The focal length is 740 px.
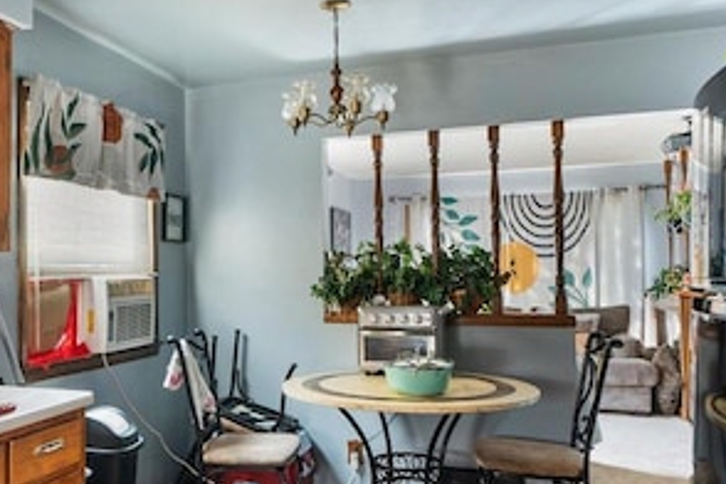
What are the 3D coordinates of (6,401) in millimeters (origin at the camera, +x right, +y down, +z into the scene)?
(-1044, 470, 1995)

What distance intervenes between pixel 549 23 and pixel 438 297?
141 cm

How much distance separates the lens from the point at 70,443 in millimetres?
2093

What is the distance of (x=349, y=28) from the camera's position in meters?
3.62

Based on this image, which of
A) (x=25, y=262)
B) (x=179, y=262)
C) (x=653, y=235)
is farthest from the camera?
(x=653, y=235)

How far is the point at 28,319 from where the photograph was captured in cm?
289

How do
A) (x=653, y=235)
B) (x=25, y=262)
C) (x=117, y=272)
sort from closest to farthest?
(x=25, y=262)
(x=117, y=272)
(x=653, y=235)

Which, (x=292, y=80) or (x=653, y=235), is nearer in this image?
(x=292, y=80)

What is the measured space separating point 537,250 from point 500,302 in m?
5.26

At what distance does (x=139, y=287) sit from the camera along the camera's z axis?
3799 millimetres

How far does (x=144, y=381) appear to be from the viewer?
3801 mm

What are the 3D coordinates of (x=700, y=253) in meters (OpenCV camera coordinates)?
(0.79, 0.03, 2.02)

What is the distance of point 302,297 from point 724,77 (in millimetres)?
2829

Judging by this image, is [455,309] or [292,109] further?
[455,309]

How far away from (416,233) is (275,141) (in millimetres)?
4998

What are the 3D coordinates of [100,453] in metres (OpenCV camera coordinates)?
(-0.99, 0.80, 2.63)

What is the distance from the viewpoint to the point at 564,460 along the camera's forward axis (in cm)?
347

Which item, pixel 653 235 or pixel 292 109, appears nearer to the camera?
pixel 292 109

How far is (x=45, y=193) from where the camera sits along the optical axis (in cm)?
308

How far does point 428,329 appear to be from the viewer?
392 centimetres

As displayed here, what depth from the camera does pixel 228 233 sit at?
4410 mm

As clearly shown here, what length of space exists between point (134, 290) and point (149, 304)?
0.53ft

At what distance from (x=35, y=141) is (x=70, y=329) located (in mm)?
903
